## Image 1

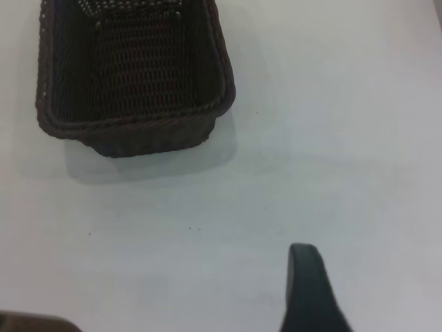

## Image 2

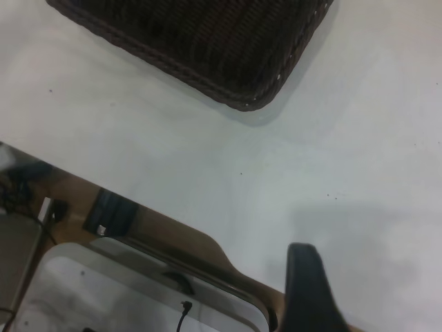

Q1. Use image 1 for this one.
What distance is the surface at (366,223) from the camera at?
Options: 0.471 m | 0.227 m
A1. 0.471 m

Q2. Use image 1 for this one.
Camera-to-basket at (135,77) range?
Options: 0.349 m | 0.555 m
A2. 0.555 m

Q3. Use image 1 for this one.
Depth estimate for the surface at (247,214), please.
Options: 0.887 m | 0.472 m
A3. 0.472 m

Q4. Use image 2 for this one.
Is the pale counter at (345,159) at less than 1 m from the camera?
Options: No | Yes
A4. Yes

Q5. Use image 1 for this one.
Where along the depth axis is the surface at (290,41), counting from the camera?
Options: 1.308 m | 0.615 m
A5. 0.615 m

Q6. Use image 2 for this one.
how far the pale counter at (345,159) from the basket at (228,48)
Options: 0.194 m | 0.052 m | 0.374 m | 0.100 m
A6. 0.194 m

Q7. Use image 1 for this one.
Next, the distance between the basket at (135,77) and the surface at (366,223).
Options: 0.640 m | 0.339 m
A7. 0.339 m

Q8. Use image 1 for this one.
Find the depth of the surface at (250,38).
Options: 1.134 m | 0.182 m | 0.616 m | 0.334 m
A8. 0.616 m

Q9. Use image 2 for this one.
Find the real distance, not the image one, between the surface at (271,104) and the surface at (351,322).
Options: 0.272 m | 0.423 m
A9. 0.272 m

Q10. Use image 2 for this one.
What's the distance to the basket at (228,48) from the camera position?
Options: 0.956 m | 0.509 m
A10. 0.509 m

